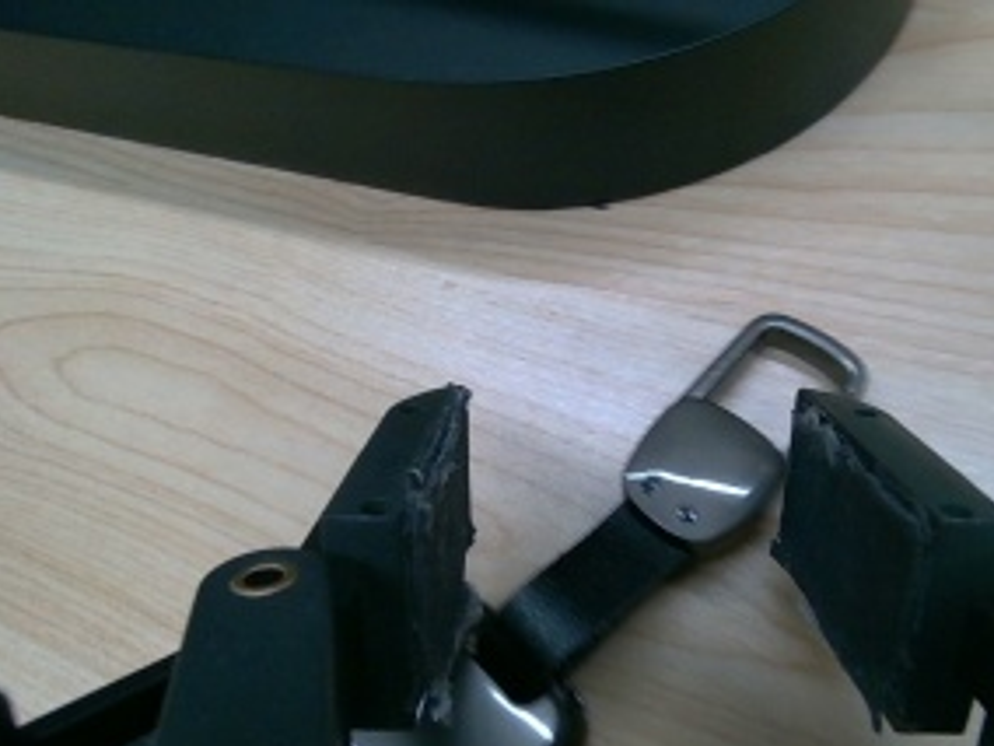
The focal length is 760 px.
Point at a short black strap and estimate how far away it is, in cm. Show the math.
Location: (586, 593)
Edge pixels: (549, 567), (606, 628)
Apparent size = √((606 − 549)² + (628 − 567)²) = 83 px
Actual size ≈ 1.2 cm
Distance from the camera = focal length × actual size ÷ apparent size = 760 × 1.2 ÷ 83 = 11.0 cm
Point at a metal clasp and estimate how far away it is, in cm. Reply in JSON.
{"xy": [705, 474], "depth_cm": 10.5}
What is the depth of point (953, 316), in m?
0.124
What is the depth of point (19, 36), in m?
0.155
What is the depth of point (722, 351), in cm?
12.7
